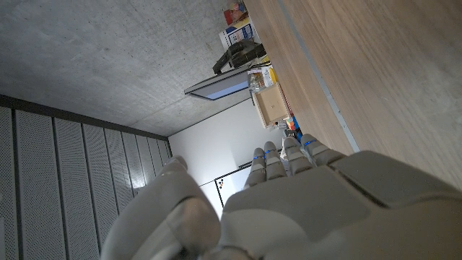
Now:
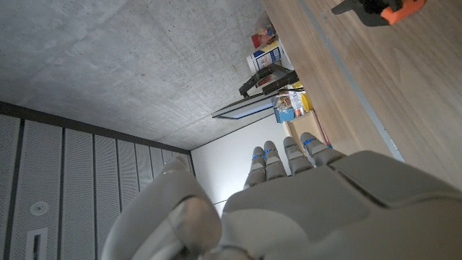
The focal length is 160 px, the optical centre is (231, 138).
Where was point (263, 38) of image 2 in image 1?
[234, 14]
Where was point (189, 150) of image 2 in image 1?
[166, 136]
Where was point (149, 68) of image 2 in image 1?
[114, 42]
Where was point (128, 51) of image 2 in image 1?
[86, 20]
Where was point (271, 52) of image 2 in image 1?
[243, 28]
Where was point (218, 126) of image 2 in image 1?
[195, 110]
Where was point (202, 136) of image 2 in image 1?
[179, 121]
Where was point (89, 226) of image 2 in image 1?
[56, 214]
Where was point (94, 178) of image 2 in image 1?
[57, 164]
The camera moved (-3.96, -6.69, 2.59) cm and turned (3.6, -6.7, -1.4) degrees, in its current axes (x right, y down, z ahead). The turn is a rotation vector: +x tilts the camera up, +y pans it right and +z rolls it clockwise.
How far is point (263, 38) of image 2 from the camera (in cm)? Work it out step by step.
Match in image 1: (234, 14)
Lens distortion: small, but non-square pixels can throw off triangulation
Depth by eye ≈ 95.4 cm
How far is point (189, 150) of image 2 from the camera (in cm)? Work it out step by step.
Match in image 1: (166, 136)
Lens distortion: small
Without the rotation = (166, 136) rotated by (-3.6, 6.7, 1.4) degrees = (187, 145)
Disparity in y = 145 - 150 = -5 px, too small to triangulate
Depth by eye ≈ 274.4 cm
